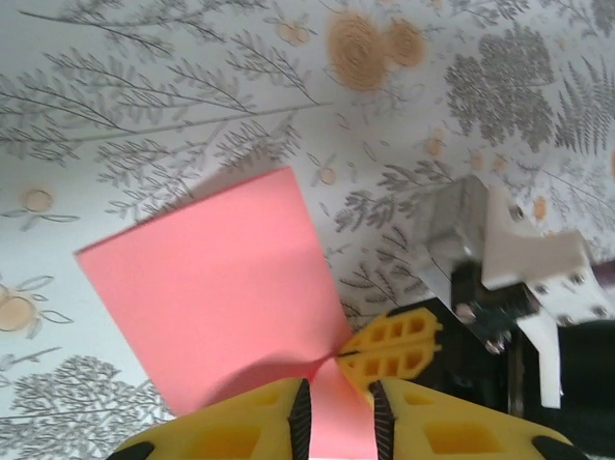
The fingertips would draw even with the sheet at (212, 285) after a forward move of 9.2 centimetres.
I need to move sideways to line up with the sheet, and the move is 5.9 centimetres left.
